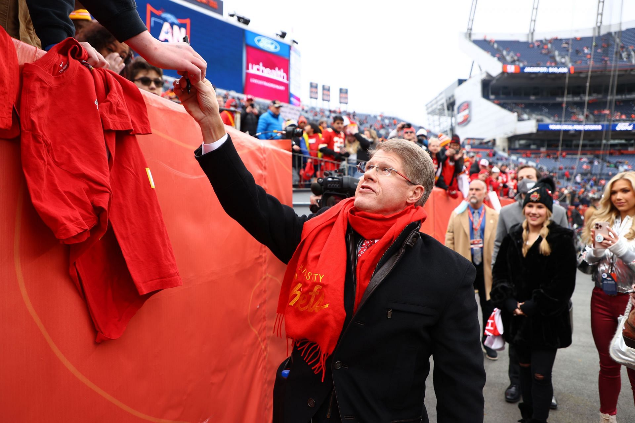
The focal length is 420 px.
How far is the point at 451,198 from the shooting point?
26.7 ft

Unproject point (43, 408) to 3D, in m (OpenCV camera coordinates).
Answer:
(-0.83, 0.60, 1.29)

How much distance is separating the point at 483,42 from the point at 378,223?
57.6 m

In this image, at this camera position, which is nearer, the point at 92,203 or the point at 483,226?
the point at 92,203

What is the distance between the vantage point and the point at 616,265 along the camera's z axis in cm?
322

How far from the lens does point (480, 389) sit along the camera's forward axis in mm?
1589

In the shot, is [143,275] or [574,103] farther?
[574,103]

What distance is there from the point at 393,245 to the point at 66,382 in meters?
1.21

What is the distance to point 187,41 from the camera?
4.90 ft

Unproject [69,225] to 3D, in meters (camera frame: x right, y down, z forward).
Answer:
(-0.69, 0.04, 1.17)

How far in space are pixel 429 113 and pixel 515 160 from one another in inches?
1304

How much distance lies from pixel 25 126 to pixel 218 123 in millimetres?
595

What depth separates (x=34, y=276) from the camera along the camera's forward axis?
1264mm

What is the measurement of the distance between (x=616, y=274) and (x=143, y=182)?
3413 millimetres

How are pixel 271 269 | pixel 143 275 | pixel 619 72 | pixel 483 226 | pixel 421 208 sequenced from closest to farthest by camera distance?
pixel 143 275 → pixel 421 208 → pixel 271 269 → pixel 483 226 → pixel 619 72

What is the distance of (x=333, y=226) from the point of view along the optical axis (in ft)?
5.80

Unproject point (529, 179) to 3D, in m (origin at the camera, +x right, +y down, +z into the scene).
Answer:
(2.63, -0.39, 5.23)

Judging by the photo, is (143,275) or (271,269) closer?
(143,275)

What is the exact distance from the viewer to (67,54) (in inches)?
51.9

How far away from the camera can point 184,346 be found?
6.45 feet

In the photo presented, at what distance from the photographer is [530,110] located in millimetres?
46875

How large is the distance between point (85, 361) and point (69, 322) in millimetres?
152

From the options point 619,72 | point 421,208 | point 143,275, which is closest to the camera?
point 143,275
